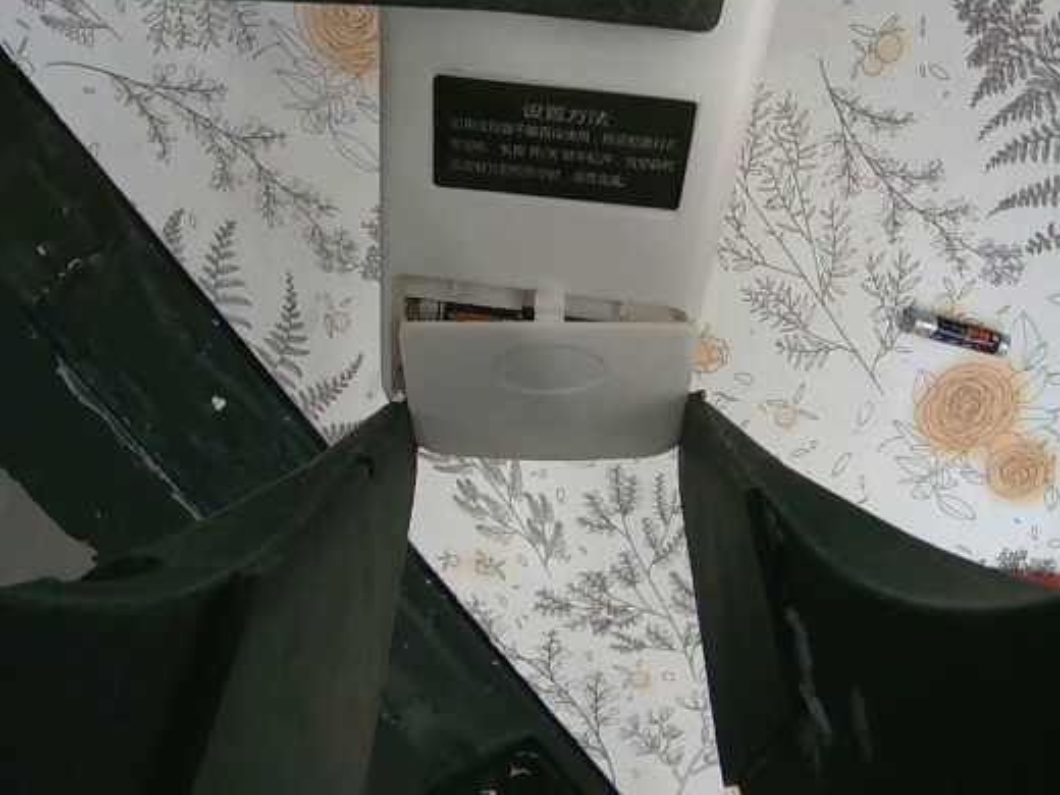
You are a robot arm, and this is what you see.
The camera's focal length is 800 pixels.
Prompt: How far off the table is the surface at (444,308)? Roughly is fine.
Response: approximately 18 cm

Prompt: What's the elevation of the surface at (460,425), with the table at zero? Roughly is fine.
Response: approximately 17 cm

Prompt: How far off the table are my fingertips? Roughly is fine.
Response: approximately 17 cm

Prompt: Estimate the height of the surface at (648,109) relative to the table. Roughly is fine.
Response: approximately 19 cm

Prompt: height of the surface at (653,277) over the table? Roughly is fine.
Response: approximately 18 cm

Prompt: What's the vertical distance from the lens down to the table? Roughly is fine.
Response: approximately 30 cm

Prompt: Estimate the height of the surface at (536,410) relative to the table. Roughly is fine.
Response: approximately 17 cm

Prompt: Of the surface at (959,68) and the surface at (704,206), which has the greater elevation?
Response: the surface at (704,206)

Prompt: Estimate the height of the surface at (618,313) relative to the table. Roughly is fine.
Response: approximately 18 cm

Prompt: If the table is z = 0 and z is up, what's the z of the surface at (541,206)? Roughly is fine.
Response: approximately 18 cm

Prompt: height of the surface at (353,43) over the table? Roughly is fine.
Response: approximately 0 cm

